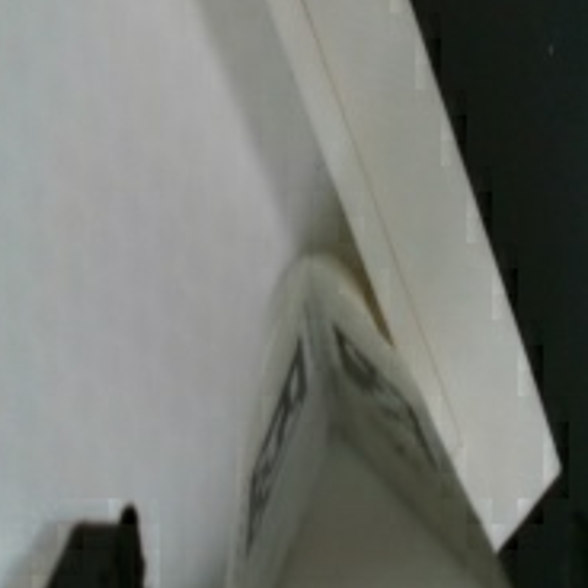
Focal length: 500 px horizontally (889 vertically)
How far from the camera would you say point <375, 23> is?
0.118 m or so.
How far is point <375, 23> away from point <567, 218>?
Estimated: 0.078 m.
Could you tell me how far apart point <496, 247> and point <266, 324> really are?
It's about 0.072 m.
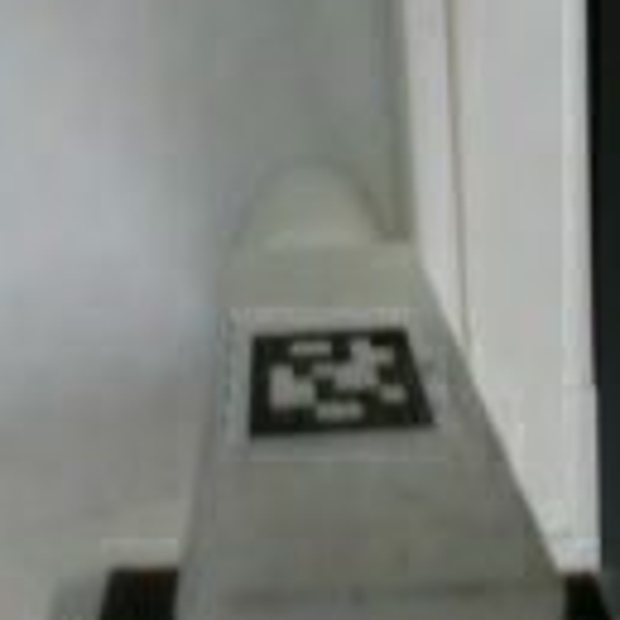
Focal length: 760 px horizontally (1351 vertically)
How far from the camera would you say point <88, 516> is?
0.158 m or so.
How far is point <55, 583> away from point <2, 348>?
Estimated: 0.029 m.
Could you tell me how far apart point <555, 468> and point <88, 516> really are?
It's about 0.092 m.
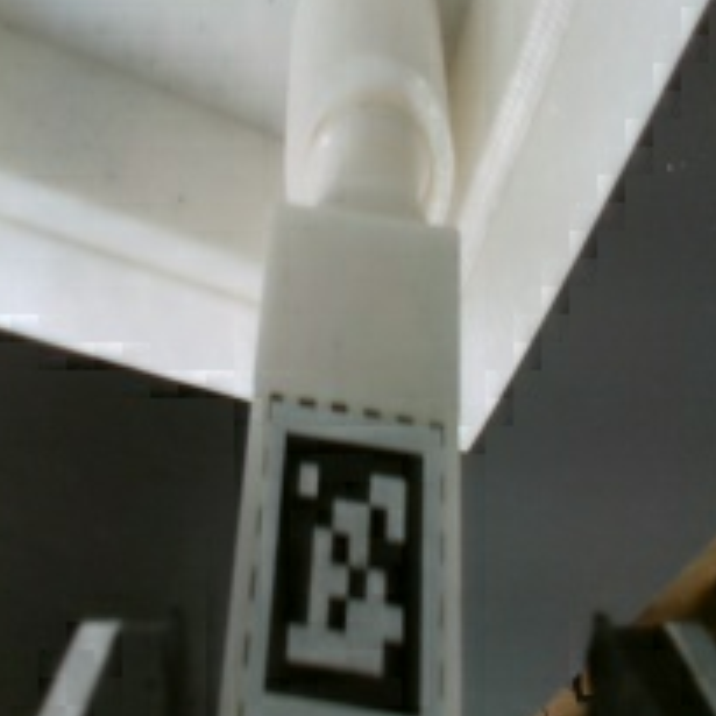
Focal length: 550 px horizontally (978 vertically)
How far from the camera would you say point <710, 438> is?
0.204 m or so.
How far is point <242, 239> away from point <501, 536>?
Estimated: 0.156 m.
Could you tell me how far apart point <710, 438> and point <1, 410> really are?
It's about 0.251 m.
